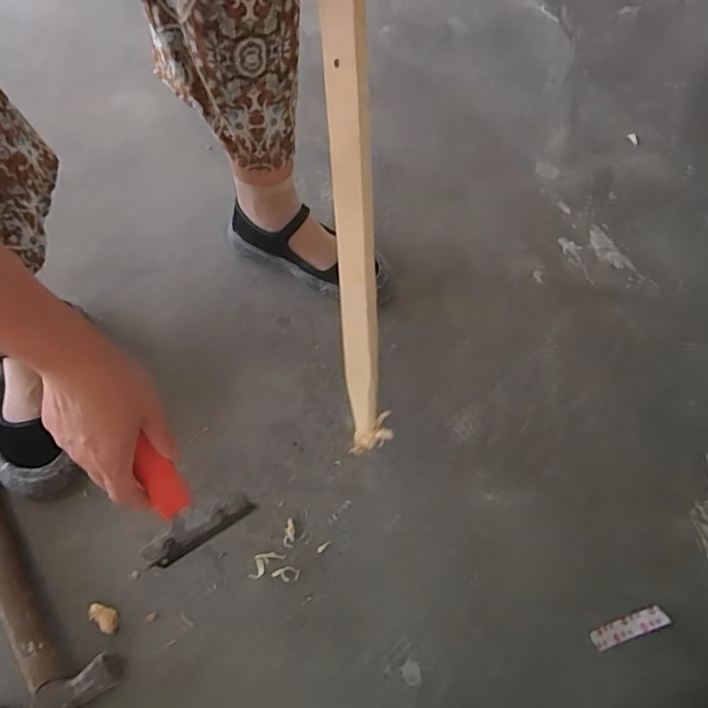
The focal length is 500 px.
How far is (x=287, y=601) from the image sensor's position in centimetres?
48.6

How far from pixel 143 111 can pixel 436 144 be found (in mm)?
535

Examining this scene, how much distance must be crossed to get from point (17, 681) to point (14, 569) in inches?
3.78

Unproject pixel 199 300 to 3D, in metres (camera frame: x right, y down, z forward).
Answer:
(-0.212, -0.074, 0.683)

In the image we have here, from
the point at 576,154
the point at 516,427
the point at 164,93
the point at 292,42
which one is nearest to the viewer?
the point at 292,42

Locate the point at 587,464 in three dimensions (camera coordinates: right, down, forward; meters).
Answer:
(0.266, 0.126, 0.569)

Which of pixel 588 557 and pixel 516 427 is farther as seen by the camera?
pixel 516 427

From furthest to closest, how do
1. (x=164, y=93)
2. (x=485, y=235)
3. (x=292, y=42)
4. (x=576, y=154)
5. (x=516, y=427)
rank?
(x=164, y=93) → (x=576, y=154) → (x=485, y=235) → (x=516, y=427) → (x=292, y=42)

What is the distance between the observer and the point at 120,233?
0.74 meters

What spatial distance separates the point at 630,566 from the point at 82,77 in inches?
46.25

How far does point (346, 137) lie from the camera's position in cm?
39.2

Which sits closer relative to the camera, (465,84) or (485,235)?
(485,235)

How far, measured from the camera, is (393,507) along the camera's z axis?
53.4cm

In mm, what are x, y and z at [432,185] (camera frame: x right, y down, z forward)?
(124, -269, 794)

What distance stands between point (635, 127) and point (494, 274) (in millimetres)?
445

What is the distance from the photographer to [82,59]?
97.1 centimetres

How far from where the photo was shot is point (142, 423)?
1.192 feet

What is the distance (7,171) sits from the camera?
0.49m

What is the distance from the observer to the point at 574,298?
26.82 inches

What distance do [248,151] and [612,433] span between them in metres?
0.53

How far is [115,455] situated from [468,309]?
1.553 ft

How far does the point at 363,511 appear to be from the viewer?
0.53m

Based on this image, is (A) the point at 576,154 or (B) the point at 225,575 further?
(A) the point at 576,154
